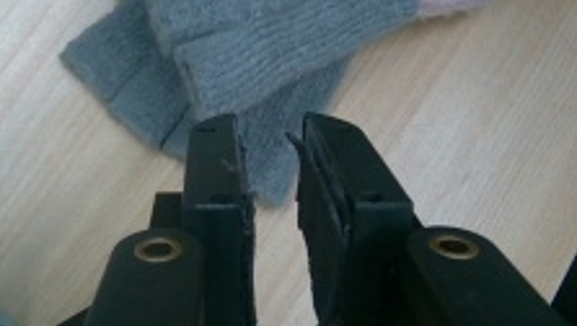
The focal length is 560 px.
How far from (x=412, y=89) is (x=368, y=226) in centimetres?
15.6

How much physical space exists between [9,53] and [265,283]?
124 millimetres

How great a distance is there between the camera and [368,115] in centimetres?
22.2

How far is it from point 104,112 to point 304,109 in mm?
73

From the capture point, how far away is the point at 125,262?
0.07m

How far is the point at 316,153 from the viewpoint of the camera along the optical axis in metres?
0.10

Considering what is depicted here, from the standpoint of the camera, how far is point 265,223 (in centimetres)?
20.3

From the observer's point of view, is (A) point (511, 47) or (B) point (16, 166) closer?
(B) point (16, 166)

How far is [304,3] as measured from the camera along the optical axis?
0.19 meters

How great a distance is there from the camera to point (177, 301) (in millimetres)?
65

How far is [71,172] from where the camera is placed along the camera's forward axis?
0.19 meters

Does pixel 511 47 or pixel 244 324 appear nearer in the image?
pixel 244 324

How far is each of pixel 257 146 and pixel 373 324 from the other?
0.411 ft

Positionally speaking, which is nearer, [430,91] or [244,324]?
[244,324]

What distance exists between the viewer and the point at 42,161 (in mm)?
190

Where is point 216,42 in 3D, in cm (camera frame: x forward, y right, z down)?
(17.2, -2.3, -3.7)

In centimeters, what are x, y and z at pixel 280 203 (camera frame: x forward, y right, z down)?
(20.4, -0.3, 1.5)

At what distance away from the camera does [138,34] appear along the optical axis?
203mm

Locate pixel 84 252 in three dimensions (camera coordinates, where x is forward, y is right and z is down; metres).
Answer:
(0.187, -0.070, 0.031)

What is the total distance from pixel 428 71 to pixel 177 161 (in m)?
0.11

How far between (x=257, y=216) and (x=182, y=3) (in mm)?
79

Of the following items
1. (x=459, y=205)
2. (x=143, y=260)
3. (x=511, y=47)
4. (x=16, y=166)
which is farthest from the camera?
(x=511, y=47)

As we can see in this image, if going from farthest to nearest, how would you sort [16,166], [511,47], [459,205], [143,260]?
[511,47]
[459,205]
[16,166]
[143,260]
